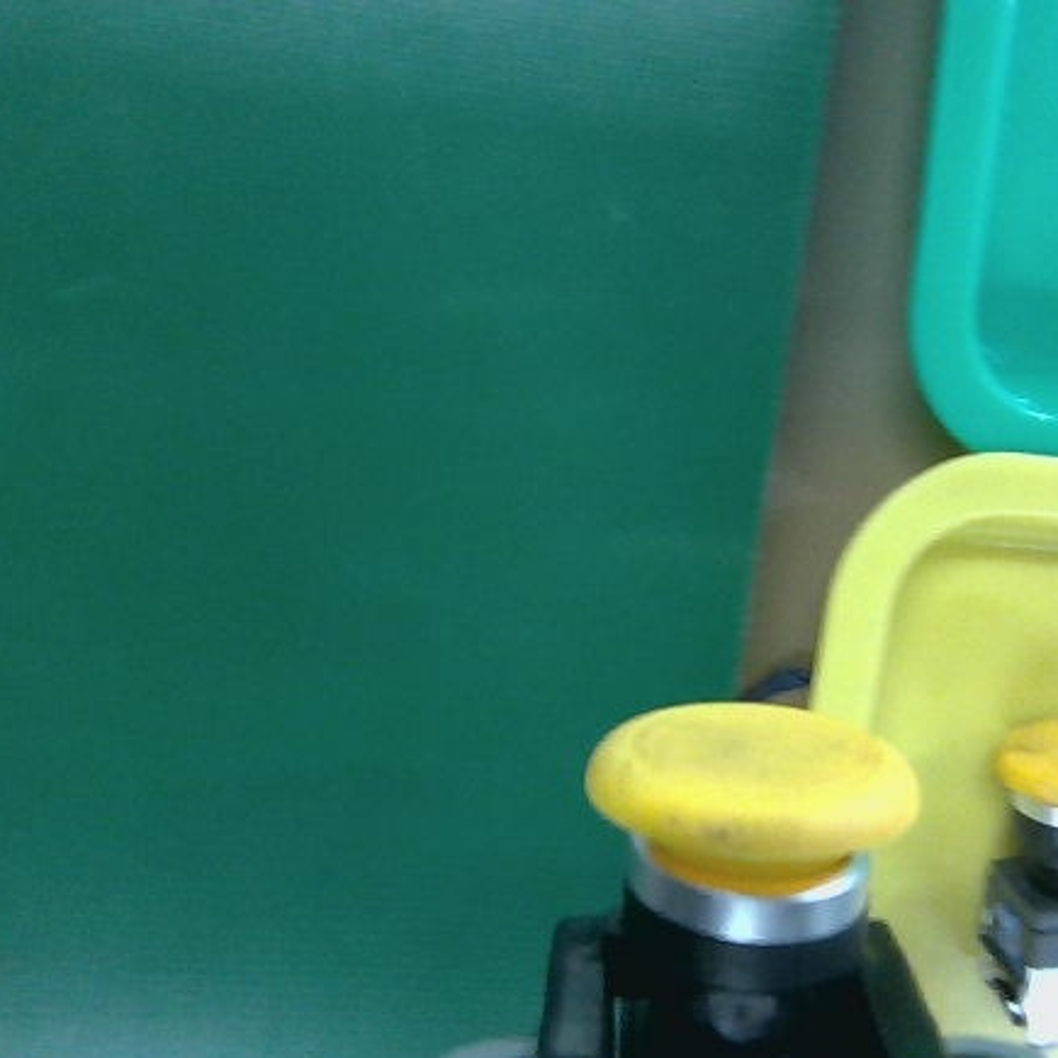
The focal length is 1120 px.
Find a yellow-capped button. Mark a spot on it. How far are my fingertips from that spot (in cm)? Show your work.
Where the fingertips would meet: pixel (725, 998), depth: about 16.0 cm
Yellow-capped button: pixel (757, 801), depth: about 13.4 cm
Ahead = object depth - fingertip depth = 13.4 - 16.0 = -2.6 cm
Right of the fingertips: about 0.2 cm
Down from the fingertips: about -3.3 cm
Total distance = sqrt(ahead^2 + right^2 + down^2) = sqrt((-2.6)^2 + 0.2^2 + (-3.3)^2) = 4.2 cm
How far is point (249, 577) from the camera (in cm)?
18.6
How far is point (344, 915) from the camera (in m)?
0.202
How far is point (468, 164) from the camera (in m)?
0.177
